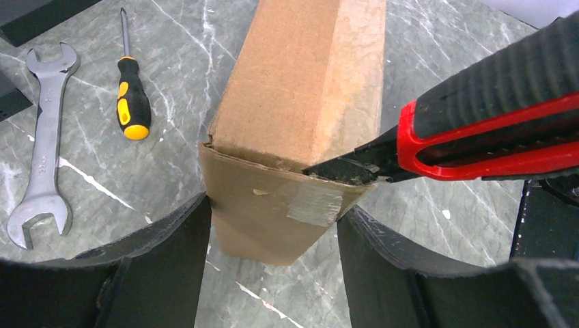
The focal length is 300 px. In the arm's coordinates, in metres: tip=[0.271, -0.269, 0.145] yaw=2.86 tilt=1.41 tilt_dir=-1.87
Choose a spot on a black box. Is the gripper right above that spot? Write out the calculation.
Black box: pixel (29, 16)
Spot straight below the gripper: (276, 200)
Error right in the picture: about -0.269 m
Error up in the picture: about 0.233 m
Picture right, in the arm's axes = (cos(yaw), sin(yaw)) = (cos(2.86), sin(2.86)) = (-0.961, 0.278)
Picture up, in the arm's axes = (-sin(yaw), cos(yaw)) = (-0.278, -0.961)
Move = error right * picture right + error up * picture up = -0.269 * (-0.961, 0.278) + 0.233 * (-0.278, -0.961) = (0.194, -0.299) m
Goal = tip + move = (0.271, -0.269) + (0.194, -0.299) = (0.465, -0.568) m
Length of the move = sqrt(0.194^2 + (-0.299)^2) = 0.356 m
Lined up (within 0.02 m)? 0.356 >= 0.02, so no
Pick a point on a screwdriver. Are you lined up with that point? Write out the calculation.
Screwdriver: pixel (133, 107)
Spot straight below the gripper: (276, 200)
Error right in the picture: about -0.132 m
Error up in the picture: about 0.124 m
Picture right, in the arm's axes = (cos(yaw), sin(yaw)) = (cos(2.86), sin(2.86)) = (-0.961, 0.278)
Picture up, in the arm's axes = (-sin(yaw), cos(yaw)) = (-0.278, -0.961)
Move = error right * picture right + error up * picture up = -0.132 * (-0.961, 0.278) + 0.124 * (-0.278, -0.961) = (0.092, -0.156) m
Goal = tip + move = (0.271, -0.269) + (0.092, -0.156) = (0.363, -0.425) m
Length of the move = sqrt(0.092^2 + (-0.156)^2) = 0.181 m
Lined up (within 0.02 m)? 0.181 >= 0.02, so no
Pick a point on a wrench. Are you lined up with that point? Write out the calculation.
Wrench: pixel (43, 203)
Spot straight below the gripper: (276, 200)
Error right in the picture: about -0.187 m
Error up in the picture: about 0.032 m
Picture right, in the arm's axes = (cos(yaw), sin(yaw)) = (cos(2.86), sin(2.86)) = (-0.961, 0.278)
Picture up, in the arm's axes = (-sin(yaw), cos(yaw)) = (-0.278, -0.961)
Move = error right * picture right + error up * picture up = -0.187 * (-0.961, 0.278) + 0.032 * (-0.278, -0.961) = (0.171, -0.083) m
Goal = tip + move = (0.271, -0.269) + (0.171, -0.083) = (0.442, -0.352) m
Length of the move = sqrt(0.171^2 + (-0.083)^2) = 0.190 m
Lined up (within 0.02 m)? 0.190 >= 0.02, so no
